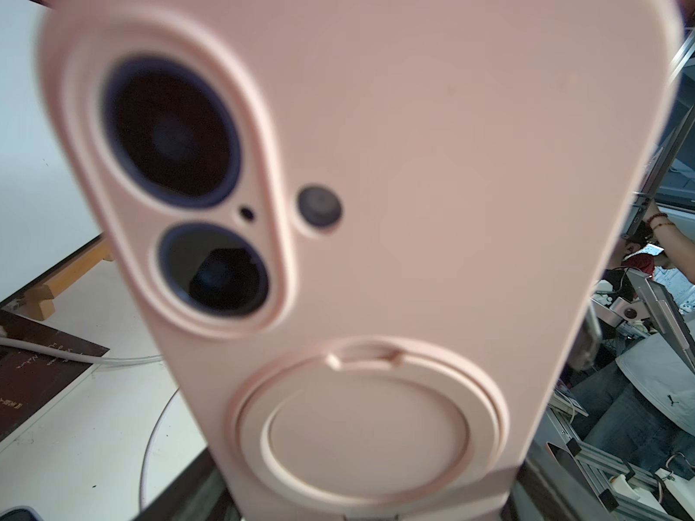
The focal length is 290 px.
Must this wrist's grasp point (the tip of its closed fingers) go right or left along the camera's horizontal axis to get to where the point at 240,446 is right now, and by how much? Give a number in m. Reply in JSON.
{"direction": "left", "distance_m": 0.029}

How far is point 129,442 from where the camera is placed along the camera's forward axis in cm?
33.6

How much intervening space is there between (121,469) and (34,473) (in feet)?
0.209

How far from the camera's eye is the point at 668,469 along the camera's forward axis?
2.294 ft

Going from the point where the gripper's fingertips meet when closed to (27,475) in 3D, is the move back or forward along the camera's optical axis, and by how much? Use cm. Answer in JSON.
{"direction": "forward", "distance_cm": 19.1}

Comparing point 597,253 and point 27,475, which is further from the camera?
point 27,475

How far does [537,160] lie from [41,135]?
22.70 inches

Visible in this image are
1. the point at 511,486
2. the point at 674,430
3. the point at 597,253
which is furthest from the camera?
the point at 674,430

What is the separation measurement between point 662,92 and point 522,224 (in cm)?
2.2

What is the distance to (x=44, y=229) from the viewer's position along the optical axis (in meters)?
0.403

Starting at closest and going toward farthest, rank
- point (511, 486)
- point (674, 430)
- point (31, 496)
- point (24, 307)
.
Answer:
point (511, 486), point (31, 496), point (24, 307), point (674, 430)

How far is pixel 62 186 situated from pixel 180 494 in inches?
20.98

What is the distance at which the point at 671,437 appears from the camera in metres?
0.748

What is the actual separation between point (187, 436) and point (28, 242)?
0.942 feet

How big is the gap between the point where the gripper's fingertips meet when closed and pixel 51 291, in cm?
46.8

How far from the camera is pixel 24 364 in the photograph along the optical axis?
346 millimetres

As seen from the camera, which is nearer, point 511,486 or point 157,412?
point 511,486

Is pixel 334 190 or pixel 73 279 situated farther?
pixel 73 279

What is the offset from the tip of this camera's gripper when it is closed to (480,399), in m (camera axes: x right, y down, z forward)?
(0.016, -0.026, -0.044)

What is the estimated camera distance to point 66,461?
0.995 ft

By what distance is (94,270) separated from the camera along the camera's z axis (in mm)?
516

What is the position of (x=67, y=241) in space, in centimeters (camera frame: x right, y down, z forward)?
(-38.4, -2.5, 43.8)

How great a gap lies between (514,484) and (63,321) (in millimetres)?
541

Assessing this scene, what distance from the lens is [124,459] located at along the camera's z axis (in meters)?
0.322

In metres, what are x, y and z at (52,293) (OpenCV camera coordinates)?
(-0.357, 0.037, 0.388)

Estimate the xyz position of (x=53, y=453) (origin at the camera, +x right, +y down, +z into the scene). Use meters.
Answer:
(-0.280, 0.173, 0.305)

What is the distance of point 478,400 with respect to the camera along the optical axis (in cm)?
5.1
